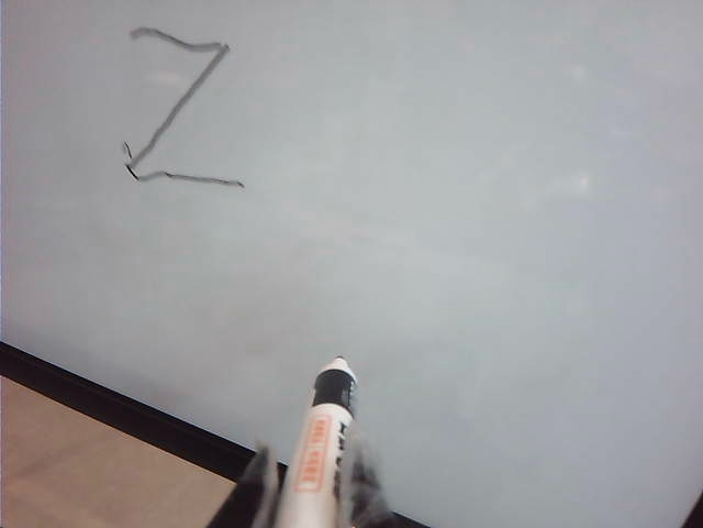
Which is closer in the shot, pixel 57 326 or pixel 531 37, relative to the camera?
pixel 531 37

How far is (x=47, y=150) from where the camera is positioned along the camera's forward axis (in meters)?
0.455

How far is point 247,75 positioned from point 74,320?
0.327 metres

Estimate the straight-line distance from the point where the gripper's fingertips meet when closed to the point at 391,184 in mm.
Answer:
270

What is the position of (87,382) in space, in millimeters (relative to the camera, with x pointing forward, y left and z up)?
(539, 290, -128)

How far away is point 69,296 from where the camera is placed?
507 mm

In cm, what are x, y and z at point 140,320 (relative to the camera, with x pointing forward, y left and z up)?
(48.1, 20.9, -5.6)

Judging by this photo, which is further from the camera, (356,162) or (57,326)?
(57,326)

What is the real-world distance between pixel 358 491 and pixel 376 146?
285 mm

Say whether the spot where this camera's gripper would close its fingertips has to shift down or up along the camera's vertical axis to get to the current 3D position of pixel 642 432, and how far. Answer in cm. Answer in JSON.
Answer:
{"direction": "down", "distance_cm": 7.8}

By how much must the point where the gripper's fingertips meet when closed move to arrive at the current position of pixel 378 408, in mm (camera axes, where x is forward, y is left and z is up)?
(314, -26, -83)

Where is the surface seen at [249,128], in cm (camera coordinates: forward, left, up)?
(37.5, 8.1, 10.1)

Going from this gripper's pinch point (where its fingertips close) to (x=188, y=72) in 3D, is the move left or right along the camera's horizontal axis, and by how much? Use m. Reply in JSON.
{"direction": "left", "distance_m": 0.119}

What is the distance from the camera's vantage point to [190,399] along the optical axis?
19.29 inches

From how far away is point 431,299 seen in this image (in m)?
0.363

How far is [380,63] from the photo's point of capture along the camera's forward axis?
32.6 centimetres

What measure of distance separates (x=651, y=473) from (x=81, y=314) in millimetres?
518

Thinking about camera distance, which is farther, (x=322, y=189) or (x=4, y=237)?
(x=4, y=237)

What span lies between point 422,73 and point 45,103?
33.8 cm

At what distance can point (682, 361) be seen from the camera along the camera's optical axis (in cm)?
31.5

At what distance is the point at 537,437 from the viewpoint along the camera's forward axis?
1.203 ft

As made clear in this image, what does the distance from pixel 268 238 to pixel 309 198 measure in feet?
0.167

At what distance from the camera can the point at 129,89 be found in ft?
1.319

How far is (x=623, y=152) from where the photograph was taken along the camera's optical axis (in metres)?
0.291

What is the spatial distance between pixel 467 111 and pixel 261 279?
0.209 metres
